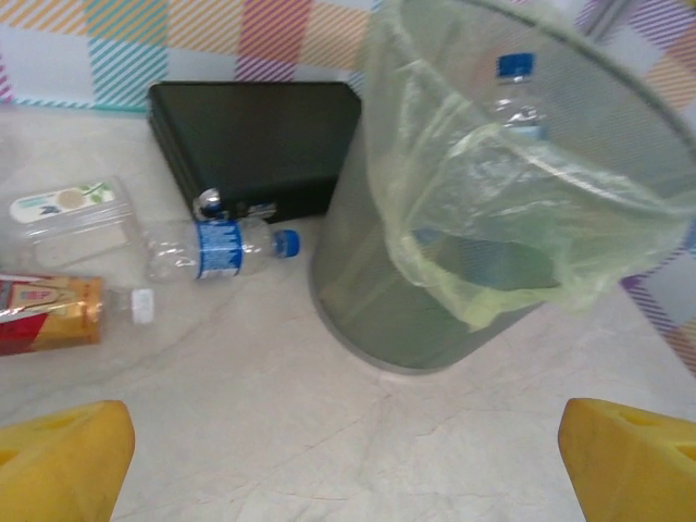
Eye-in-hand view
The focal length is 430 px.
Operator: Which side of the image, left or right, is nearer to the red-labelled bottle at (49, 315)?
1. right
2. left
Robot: 2
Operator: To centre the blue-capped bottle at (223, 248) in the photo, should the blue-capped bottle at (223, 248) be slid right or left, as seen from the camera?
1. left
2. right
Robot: 2
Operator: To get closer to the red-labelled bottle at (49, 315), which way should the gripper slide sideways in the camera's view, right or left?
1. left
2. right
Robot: 1
